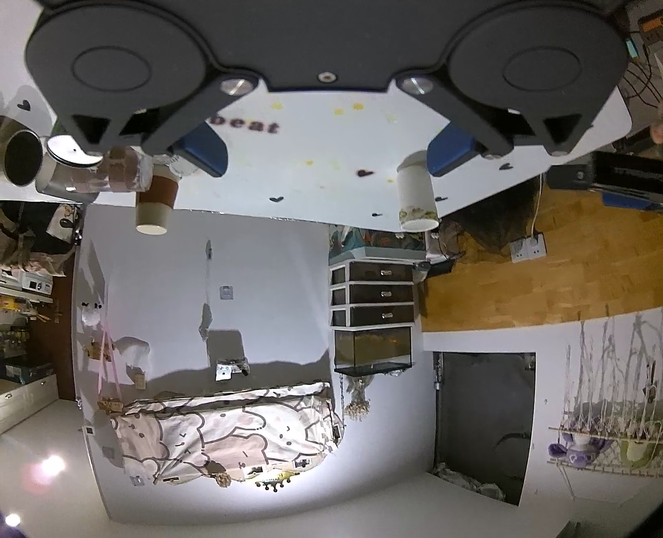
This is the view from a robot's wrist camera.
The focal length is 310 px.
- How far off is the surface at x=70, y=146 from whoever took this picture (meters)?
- Along the camera's viewing axis, the surface at x=70, y=146 is 0.224 m out.
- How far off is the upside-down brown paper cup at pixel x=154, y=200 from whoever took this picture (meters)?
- The scene depth at the upside-down brown paper cup at pixel x=154, y=200 is 0.421 m.
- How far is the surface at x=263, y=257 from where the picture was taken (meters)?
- The image puts the surface at x=263, y=257 at a depth of 1.300 m.
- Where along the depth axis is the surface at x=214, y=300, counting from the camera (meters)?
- The scene depth at the surface at x=214, y=300 is 1.173 m.
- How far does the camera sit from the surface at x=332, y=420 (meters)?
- By my estimate, the surface at x=332, y=420 is 1.220 m from the camera.
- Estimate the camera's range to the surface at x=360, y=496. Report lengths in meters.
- Looking through the camera, the surface at x=360, y=496 is about 1.223 m away.
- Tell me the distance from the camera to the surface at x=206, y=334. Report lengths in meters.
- In this image, the depth of the surface at x=206, y=334 is roughly 1.129 m.
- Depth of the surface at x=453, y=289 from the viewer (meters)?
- The image puts the surface at x=453, y=289 at a depth of 1.389 m.
